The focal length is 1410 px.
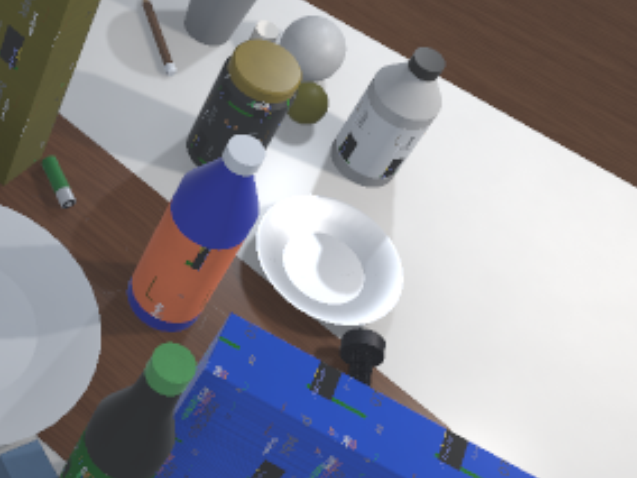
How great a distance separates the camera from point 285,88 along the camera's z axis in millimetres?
1251

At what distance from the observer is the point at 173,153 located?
52.58 inches

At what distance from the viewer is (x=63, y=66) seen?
1.15 m

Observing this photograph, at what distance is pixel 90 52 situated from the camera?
1.37 meters

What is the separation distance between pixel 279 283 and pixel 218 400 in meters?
0.29

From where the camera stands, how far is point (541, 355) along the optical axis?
1364 mm

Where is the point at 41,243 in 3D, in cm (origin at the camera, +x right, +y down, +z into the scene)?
(-23.5, 0.5, 119.6)

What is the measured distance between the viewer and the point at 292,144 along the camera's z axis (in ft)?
4.59

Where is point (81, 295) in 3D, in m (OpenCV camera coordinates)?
(-0.197, 0.048, 1.181)

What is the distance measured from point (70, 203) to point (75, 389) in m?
0.19

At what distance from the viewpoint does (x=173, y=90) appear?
4.535 feet

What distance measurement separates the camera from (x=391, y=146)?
1357mm
